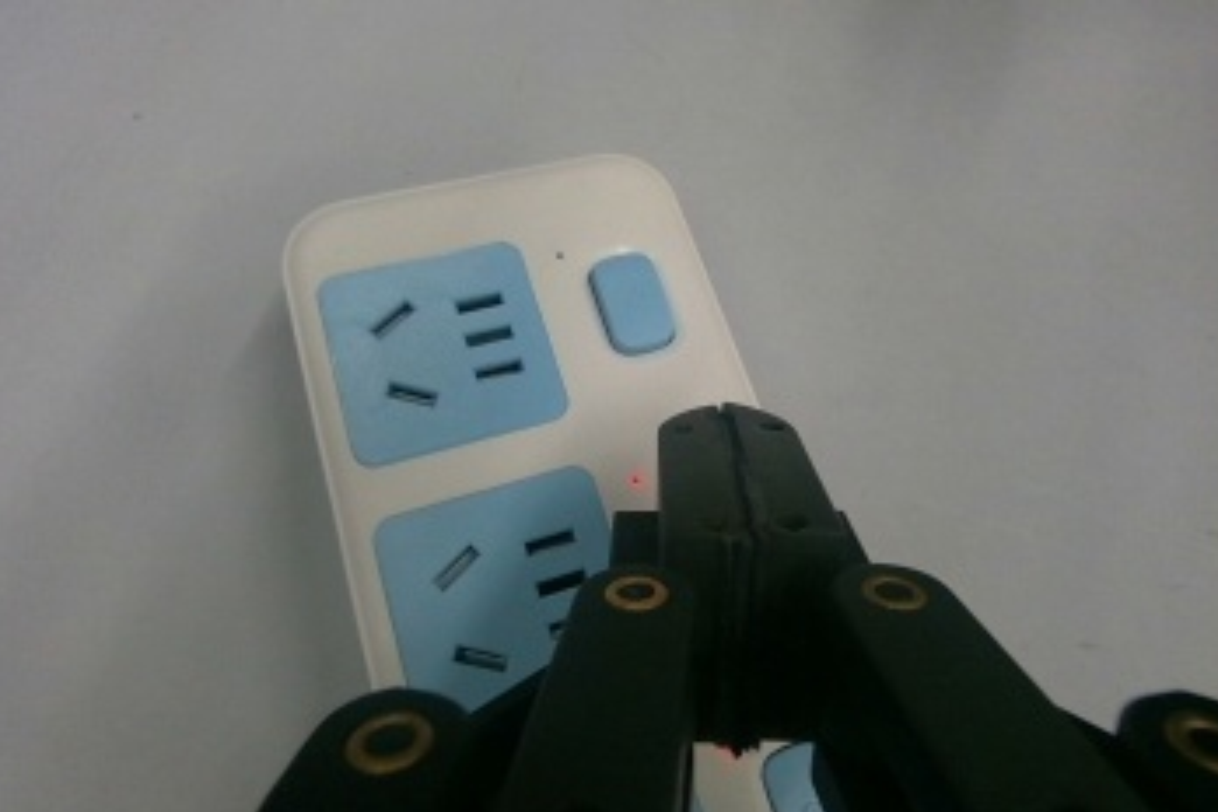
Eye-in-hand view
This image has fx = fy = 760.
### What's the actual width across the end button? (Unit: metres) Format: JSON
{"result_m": 0.012}

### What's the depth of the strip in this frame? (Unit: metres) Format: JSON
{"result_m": 0.124}

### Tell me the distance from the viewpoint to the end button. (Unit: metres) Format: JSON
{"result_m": 0.132}

